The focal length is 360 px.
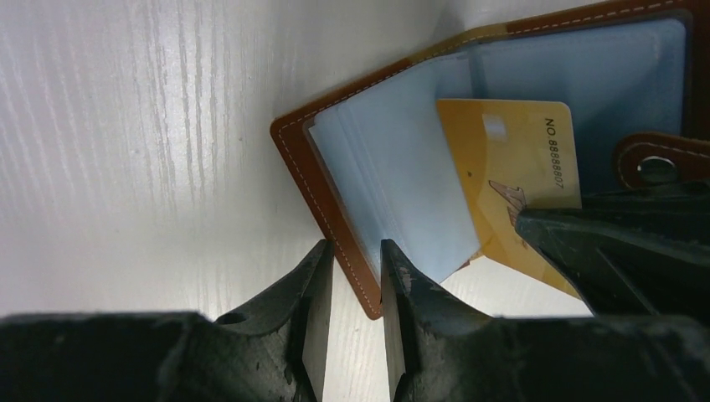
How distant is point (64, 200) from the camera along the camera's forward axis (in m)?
0.127

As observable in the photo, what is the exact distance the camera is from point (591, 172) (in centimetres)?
11.4

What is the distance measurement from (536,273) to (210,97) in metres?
0.145

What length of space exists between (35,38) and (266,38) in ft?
0.220

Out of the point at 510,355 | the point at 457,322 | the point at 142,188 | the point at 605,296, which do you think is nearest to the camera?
the point at 510,355

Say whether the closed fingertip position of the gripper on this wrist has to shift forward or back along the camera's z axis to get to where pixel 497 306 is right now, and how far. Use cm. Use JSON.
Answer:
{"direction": "forward", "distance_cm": 5.1}

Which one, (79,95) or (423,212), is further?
(423,212)

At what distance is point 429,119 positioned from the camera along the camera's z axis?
0.145 m

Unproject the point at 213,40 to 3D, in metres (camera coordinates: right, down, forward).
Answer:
(-0.048, -0.053, 0.118)

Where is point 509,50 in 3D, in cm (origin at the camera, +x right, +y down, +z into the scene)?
(4.9, -5.0, 11.9)

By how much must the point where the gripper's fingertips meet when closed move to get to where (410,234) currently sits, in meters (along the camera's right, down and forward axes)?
(0.024, -0.005, 0.008)

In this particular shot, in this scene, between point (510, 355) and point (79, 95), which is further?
point (79, 95)

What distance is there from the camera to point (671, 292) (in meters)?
0.089

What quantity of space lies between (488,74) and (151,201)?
13.2 centimetres

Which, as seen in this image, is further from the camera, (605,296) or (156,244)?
(156,244)

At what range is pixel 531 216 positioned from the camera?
0.417 feet

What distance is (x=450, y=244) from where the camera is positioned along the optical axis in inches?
6.60

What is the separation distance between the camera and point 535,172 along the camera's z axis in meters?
0.120

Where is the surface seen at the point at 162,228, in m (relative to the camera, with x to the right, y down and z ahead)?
(-0.077, 0.010, 0.139)

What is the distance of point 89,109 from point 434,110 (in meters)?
0.122

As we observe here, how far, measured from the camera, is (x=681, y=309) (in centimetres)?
8.7

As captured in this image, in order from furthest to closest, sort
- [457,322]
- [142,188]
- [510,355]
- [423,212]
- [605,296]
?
[423,212] > [142,188] > [605,296] > [457,322] > [510,355]

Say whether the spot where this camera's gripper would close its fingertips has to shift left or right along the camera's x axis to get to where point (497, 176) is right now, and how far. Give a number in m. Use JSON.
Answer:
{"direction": "right", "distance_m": 0.054}

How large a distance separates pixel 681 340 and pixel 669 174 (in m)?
0.086

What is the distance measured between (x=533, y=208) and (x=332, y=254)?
0.080 m

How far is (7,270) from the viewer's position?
0.132m

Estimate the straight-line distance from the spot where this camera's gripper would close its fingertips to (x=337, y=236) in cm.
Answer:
1.1
